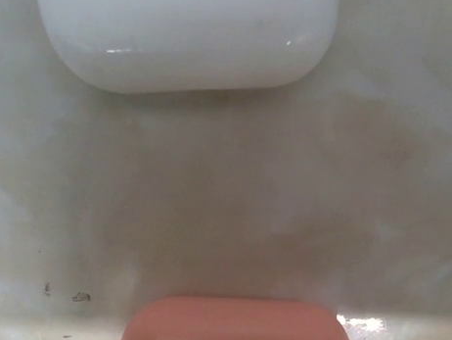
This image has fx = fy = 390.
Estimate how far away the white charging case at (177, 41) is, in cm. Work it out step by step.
Real span ≈ 5.6 cm
Edge pixels: (50, 41), (330, 41)
Apparent span = 330 - 50 = 280 px
Distance from the camera = focal length × real span / apparent span = 390 × 5.6 / 280 = 7.8 cm
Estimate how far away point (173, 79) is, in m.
0.08
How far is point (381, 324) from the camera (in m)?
0.11
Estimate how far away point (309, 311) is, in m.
0.10
